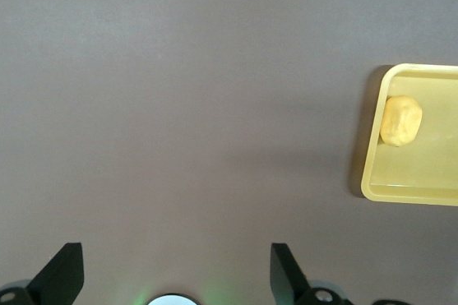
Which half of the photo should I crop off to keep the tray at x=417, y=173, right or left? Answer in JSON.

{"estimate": "left"}

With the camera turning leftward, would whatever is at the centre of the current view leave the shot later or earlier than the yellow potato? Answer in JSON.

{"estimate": "later"}

